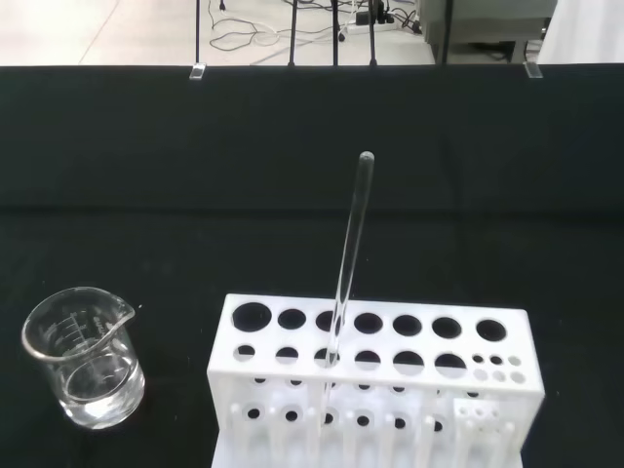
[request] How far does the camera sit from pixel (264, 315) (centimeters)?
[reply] 46.1 cm
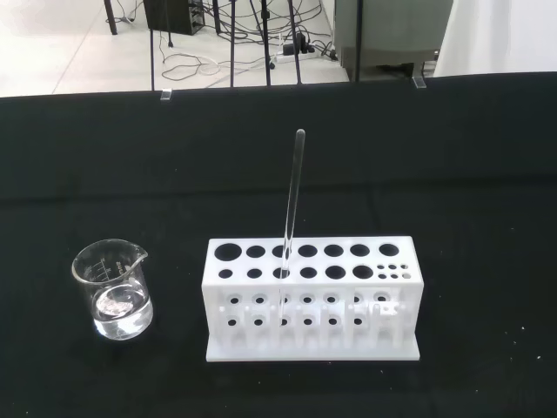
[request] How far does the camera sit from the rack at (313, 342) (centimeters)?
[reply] 58.7 cm
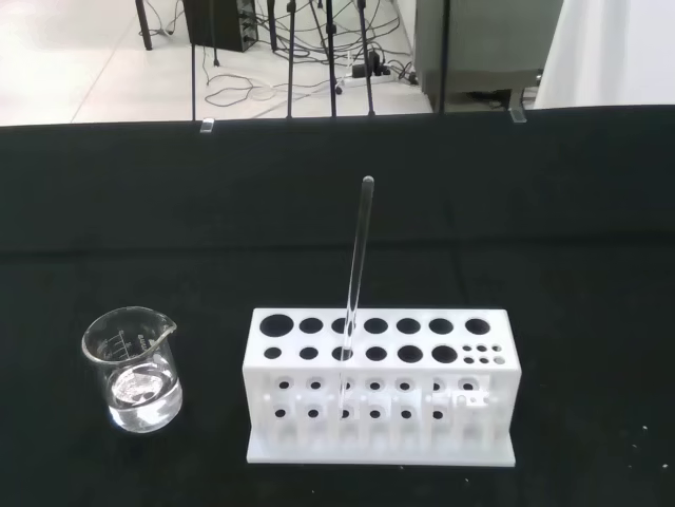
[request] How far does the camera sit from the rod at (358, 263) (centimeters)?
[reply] 48.8 cm
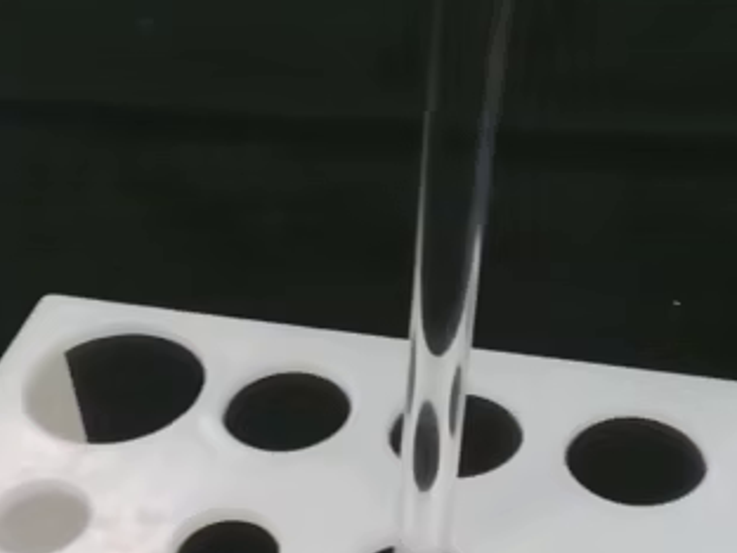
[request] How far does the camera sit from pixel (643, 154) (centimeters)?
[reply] 44.7 cm
